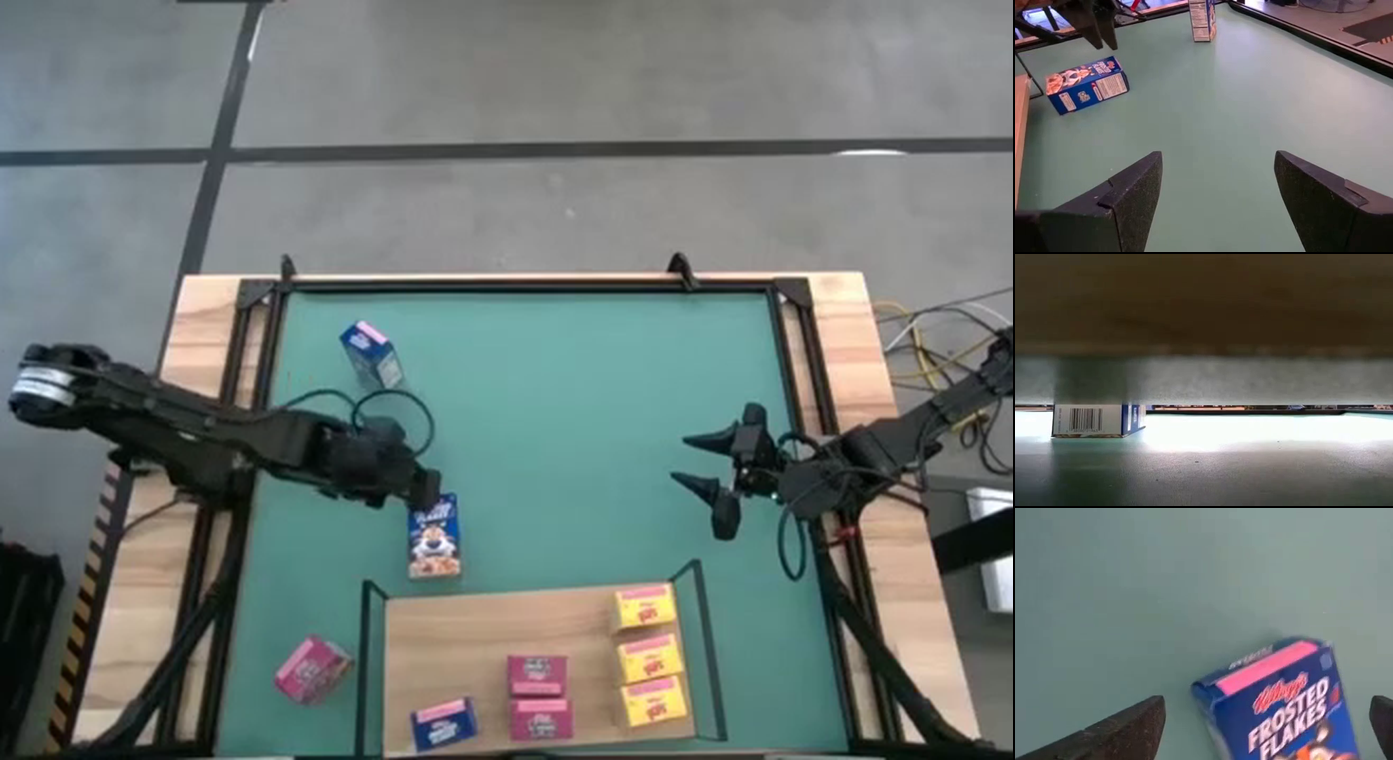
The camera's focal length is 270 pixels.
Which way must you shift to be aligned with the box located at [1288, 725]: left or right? Right
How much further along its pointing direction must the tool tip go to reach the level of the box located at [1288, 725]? 20 mm
